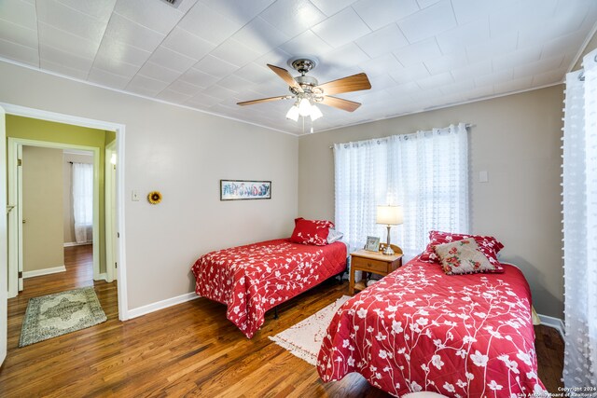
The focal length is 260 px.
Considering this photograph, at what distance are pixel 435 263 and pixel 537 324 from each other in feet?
3.77

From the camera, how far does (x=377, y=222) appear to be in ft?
10.9

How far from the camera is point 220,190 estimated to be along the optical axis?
3666 millimetres

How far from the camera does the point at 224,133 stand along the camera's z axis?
3701mm

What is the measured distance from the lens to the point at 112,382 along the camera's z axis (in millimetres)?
1892

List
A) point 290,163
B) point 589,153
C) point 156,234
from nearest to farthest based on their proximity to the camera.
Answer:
point 589,153, point 156,234, point 290,163

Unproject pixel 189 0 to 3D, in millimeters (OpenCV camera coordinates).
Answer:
(-621, -1135, 1466)

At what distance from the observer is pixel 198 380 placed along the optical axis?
6.28ft

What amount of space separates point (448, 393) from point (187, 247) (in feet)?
9.87

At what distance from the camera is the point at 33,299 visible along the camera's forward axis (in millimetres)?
3287

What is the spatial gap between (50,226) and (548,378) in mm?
6639

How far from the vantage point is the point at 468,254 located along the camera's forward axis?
2410 mm

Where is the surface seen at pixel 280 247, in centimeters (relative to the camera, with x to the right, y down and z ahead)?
(-25, 67, 355)

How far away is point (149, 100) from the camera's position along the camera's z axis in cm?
298

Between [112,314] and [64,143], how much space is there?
103 inches

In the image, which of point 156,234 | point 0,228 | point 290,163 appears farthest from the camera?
point 290,163

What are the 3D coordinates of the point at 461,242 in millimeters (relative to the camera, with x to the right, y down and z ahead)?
(1624, 437, 2559)

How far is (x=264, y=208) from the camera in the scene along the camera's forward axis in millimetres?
4281

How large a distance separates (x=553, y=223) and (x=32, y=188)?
7248 mm

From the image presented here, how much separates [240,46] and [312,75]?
0.72 meters

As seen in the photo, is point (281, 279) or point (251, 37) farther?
point (281, 279)

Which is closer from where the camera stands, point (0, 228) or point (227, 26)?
point (227, 26)

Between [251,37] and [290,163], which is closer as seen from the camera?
[251,37]
